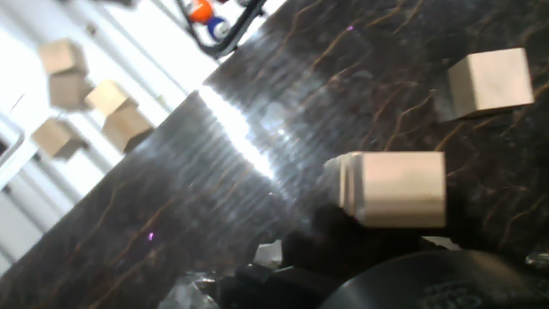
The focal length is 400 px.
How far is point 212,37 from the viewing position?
40.1 cm

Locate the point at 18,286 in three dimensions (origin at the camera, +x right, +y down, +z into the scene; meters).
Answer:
(-0.257, 0.133, 0.406)

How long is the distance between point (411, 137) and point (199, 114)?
0.215 m

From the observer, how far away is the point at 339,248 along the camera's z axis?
15.66 inches

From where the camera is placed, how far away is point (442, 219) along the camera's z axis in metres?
0.259

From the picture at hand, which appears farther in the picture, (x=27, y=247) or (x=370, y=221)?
(x=27, y=247)

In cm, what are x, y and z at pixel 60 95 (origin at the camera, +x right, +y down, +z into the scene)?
(-20.3, -5.6, 38.7)

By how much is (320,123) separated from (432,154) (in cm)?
16.0

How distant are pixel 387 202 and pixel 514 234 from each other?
0.721 ft

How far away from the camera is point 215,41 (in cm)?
40.6

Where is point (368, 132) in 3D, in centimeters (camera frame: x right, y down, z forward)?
(9.4, -2.2, 40.3)

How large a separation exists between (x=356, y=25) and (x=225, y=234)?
0.819 ft

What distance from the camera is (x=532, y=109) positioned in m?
0.399

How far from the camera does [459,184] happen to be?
1.304 feet

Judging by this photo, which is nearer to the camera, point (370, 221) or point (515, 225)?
point (370, 221)

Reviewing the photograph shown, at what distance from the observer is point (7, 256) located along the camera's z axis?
0.410m

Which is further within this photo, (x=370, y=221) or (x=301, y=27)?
(x=301, y=27)

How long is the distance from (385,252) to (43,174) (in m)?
0.354

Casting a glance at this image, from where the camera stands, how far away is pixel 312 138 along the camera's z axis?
1.327 feet

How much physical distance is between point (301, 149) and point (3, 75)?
0.317m

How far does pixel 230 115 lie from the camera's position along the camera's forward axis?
1.339ft
